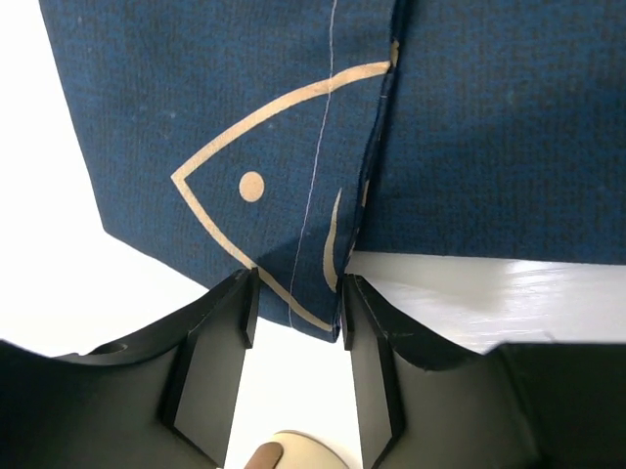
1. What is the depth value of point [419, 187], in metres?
Approximately 0.121 metres.
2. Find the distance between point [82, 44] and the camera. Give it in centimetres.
About 15.5 centimetres from the camera.
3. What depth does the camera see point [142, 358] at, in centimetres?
Somewhere near 6.4 centimetres.
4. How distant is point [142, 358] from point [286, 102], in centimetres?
About 9.4 centimetres.
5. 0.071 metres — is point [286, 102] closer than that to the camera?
No.
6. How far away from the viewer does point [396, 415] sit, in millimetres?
Somewhere near 67 millimetres.
